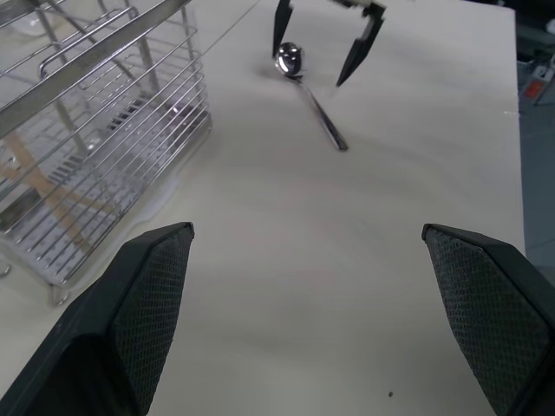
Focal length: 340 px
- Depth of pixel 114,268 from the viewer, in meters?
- 0.068m
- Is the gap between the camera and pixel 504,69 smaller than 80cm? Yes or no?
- Yes
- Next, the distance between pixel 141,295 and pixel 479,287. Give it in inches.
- 2.8in
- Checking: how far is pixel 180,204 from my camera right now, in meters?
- 0.293m
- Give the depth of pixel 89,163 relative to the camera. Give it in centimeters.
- 21.9cm
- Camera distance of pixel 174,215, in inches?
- 11.3in
